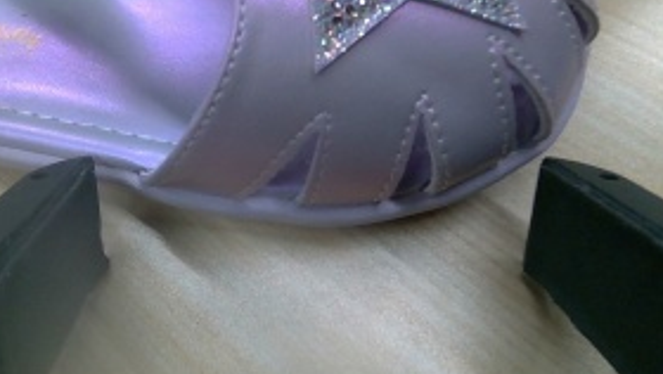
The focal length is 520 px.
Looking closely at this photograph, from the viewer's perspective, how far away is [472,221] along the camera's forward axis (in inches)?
4.31

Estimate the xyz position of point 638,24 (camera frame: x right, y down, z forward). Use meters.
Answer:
(0.077, -0.041, 0.137)

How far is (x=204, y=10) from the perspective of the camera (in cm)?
10.5

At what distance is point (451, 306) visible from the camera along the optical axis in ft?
0.334

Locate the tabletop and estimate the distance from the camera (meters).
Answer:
(299, 342), 0.096 meters

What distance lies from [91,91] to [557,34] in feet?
0.285

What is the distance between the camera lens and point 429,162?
0.089 metres

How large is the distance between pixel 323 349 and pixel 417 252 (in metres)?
0.027

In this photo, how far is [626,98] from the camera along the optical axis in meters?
0.127

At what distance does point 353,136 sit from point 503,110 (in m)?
0.025

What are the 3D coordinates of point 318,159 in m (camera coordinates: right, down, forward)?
(-0.002, -0.004, 0.083)

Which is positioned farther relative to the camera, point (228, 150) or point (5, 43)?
point (5, 43)

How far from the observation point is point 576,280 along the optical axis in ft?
0.281

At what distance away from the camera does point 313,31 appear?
0.073 meters

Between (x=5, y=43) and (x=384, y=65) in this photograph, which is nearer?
(x=384, y=65)

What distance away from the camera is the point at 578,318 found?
0.087m

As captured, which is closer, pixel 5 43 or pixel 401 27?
pixel 401 27

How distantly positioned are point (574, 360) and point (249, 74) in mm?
78
